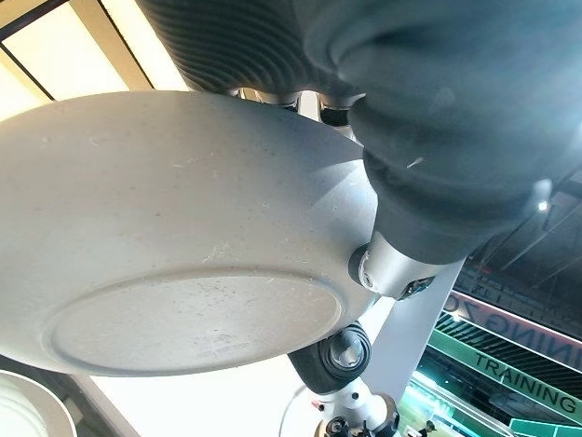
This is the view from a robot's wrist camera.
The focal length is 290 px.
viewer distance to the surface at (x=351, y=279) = 12.5 cm
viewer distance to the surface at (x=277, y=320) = 14.2 cm
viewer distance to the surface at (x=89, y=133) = 7.0 cm
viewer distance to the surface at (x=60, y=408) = 29.6 cm
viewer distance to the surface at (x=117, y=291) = 8.9 cm
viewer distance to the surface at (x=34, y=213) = 7.2 cm
